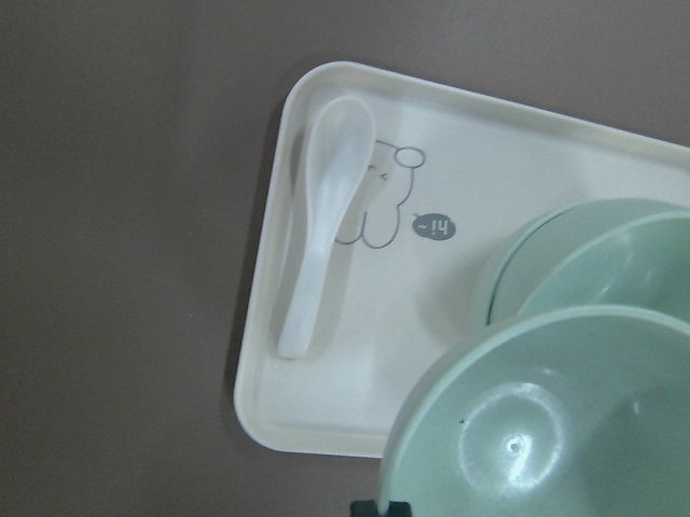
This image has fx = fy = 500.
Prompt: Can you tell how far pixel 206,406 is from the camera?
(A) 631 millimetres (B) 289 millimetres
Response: B

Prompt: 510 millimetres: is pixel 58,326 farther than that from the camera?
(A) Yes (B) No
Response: B

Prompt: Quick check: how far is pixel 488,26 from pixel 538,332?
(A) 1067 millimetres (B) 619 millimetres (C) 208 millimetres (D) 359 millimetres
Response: C

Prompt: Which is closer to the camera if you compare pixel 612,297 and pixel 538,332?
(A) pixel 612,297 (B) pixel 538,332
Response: B

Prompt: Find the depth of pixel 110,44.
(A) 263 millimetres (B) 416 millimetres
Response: A

